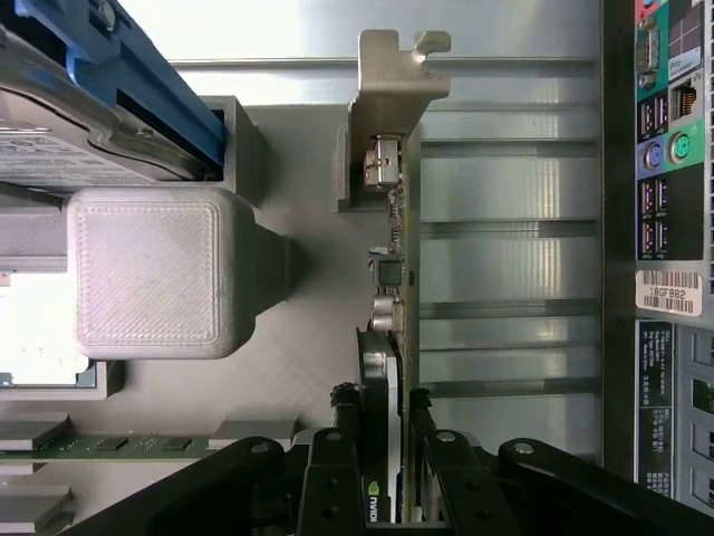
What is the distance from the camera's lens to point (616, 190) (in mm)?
200

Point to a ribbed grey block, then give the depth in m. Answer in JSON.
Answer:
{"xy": [156, 269], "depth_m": 0.070}

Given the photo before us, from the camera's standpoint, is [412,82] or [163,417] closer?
[412,82]

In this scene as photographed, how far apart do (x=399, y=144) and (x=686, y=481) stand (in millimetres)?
203

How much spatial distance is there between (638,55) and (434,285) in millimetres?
138

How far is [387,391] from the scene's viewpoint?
13.6 cm

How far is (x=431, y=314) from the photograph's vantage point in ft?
0.72

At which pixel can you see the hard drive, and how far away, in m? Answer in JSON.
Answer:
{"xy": [77, 144], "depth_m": 0.118}

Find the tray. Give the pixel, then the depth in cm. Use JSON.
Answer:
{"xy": [301, 370], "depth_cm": 21.4}

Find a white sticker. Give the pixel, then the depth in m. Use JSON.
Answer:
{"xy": [669, 293], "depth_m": 0.181}

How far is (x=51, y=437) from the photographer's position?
0.20 m

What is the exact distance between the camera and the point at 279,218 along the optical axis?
0.21 m

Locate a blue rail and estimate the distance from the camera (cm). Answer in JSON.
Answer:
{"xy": [144, 68], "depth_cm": 10.4}

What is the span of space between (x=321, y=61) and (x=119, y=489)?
23.1 cm

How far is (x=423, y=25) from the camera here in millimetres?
213

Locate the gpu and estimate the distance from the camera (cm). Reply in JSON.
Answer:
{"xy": [404, 269], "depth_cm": 14.2}

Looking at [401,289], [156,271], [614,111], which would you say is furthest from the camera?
[614,111]

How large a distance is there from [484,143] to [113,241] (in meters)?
0.19

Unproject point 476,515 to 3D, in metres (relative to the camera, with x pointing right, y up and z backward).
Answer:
(0.021, -0.043, -0.077)

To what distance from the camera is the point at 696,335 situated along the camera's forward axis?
194 millimetres

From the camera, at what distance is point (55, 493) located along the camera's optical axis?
0.687 ft

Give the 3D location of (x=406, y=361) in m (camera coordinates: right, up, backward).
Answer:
(0.016, -0.028, -0.139)
